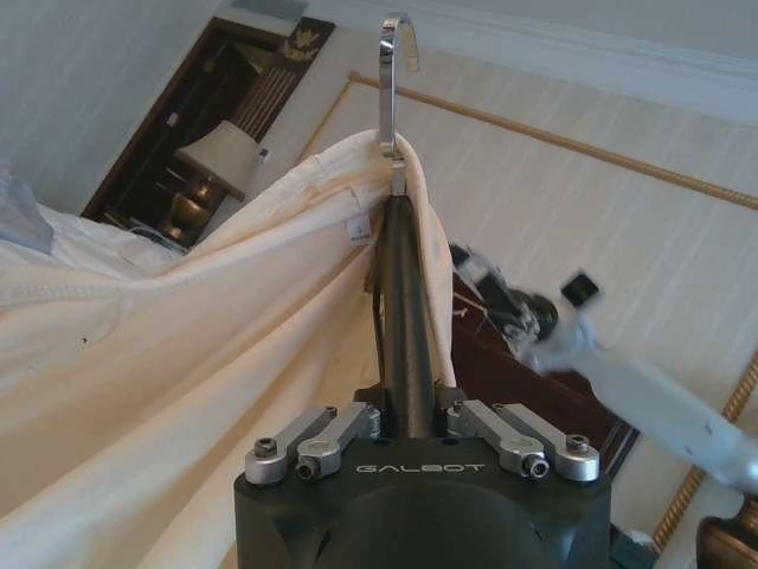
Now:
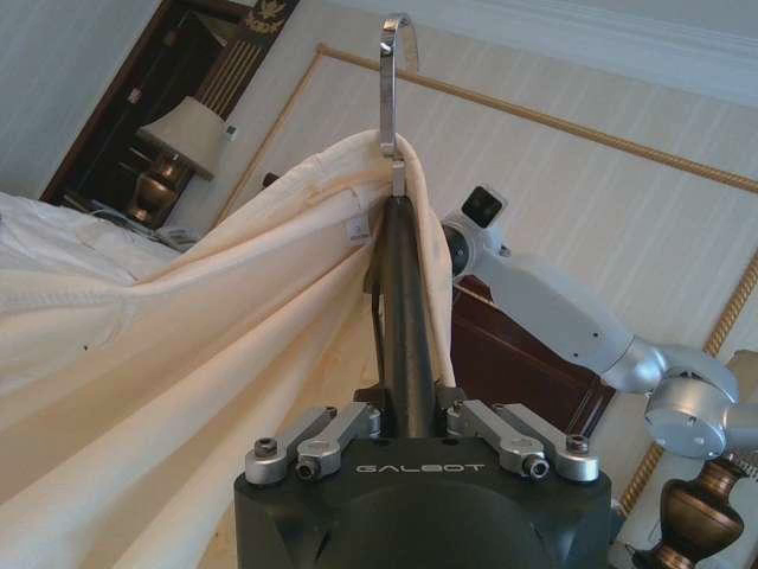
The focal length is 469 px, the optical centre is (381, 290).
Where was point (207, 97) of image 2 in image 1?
[242, 121]
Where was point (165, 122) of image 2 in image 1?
[201, 145]
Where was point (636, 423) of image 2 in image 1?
[668, 456]
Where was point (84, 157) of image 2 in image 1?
[123, 176]
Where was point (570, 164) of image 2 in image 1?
[599, 190]
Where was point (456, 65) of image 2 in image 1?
[485, 92]
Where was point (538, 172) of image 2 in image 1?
[567, 197]
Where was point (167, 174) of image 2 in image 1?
[201, 194]
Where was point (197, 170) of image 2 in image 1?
[230, 190]
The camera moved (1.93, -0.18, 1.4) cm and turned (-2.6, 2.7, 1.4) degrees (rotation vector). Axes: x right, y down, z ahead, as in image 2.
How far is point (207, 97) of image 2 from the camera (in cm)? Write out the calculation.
Match in image 1: (242, 121)
Lens distortion: small
Without the rotation = (242, 121) rotated by (2.6, -2.7, -1.4) degrees = (210, 98)
Disparity in x = 210 - 207 = 3 px, too small to triangulate
Estimated depth ≈ 284.3 cm
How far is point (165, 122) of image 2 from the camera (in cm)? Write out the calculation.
Match in image 1: (201, 145)
Lens distortion: small
Without the rotation = (201, 145) rotated by (2.6, -2.7, -1.4) degrees = (168, 123)
Disparity in x = 168 - 165 = 3 px, too small to triangulate
Estimated depth ≈ 239.7 cm
